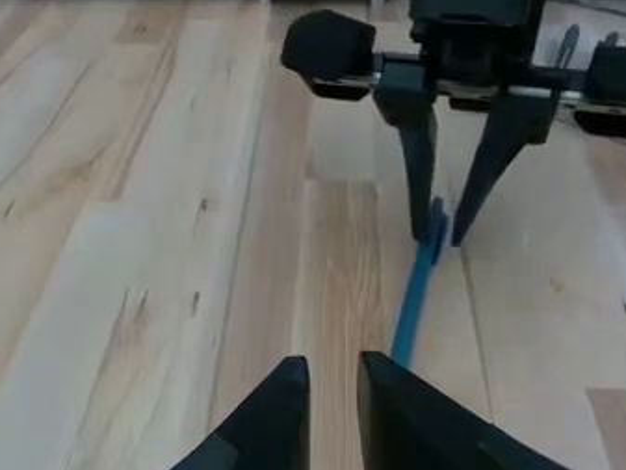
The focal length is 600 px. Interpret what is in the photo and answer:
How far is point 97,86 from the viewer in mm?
467

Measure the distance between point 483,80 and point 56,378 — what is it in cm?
25.2

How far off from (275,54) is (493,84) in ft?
0.799

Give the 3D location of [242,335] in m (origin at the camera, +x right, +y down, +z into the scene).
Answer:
(-0.035, 0.049, 0.288)

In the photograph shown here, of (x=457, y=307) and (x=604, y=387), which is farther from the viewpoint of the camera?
(x=457, y=307)

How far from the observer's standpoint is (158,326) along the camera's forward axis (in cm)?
29.0

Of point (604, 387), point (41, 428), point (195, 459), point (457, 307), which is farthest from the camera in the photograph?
point (457, 307)

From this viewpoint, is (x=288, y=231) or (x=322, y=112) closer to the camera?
(x=288, y=231)

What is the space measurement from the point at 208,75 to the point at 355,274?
0.794ft

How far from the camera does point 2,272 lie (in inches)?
12.38

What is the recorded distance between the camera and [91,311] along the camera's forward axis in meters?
0.296

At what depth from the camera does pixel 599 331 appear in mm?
297

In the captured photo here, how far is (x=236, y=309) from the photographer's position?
0.301 meters

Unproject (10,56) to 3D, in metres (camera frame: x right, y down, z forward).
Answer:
(-0.257, -0.151, 0.502)

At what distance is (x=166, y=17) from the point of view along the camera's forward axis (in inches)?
22.24

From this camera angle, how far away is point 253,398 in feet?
0.275

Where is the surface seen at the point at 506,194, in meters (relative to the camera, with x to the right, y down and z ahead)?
(0.116, -0.024, 0.376)

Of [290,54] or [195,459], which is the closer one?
[195,459]

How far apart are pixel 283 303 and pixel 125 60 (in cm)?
30.1

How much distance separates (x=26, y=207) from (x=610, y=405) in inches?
12.97

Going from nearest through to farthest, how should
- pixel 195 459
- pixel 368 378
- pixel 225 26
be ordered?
pixel 195 459 → pixel 368 378 → pixel 225 26

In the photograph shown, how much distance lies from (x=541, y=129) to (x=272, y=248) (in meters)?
0.150

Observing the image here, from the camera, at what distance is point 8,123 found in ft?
1.394
